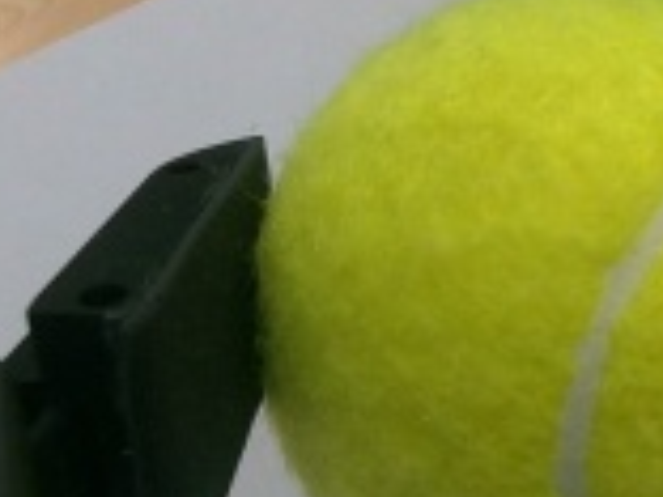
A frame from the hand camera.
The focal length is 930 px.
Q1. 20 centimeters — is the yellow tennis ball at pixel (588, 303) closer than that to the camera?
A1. Yes

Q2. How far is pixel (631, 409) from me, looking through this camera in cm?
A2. ~7.5 centimeters

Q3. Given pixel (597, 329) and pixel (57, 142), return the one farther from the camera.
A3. Pixel (57, 142)

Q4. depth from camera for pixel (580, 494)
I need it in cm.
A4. ~7.8 centimeters

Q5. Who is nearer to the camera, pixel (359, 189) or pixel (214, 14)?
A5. Pixel (359, 189)

